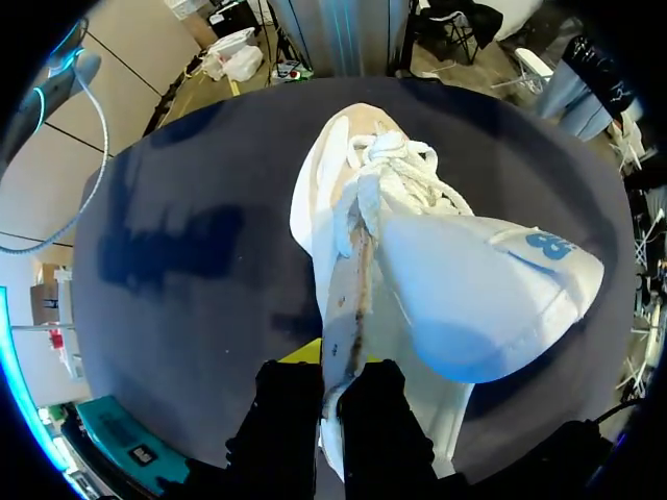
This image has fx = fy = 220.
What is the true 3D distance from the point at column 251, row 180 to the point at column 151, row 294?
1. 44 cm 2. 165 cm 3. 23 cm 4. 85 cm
3
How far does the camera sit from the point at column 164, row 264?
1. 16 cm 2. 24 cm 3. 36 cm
2
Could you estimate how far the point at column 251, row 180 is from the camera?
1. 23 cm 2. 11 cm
1
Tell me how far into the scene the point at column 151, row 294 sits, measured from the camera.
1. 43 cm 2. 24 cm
2
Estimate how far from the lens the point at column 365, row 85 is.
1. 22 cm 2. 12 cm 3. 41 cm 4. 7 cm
1
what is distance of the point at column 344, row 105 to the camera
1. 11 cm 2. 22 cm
2
